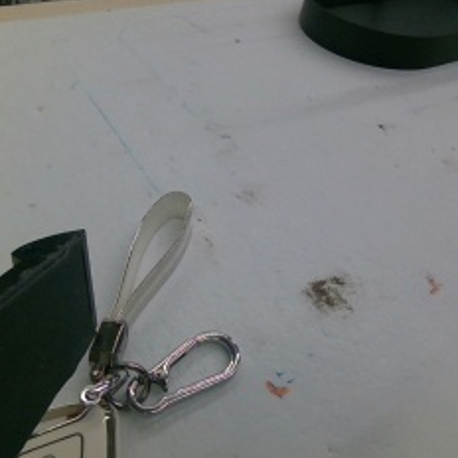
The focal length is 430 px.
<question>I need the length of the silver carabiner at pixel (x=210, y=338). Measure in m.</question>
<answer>0.045 m.</answer>
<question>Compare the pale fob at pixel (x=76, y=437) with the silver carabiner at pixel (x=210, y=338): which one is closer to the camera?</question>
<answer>The pale fob.</answer>
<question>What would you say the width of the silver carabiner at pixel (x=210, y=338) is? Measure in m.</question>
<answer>0.019 m.</answer>
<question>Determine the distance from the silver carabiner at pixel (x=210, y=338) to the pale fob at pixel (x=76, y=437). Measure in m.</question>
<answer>0.059 m.</answer>
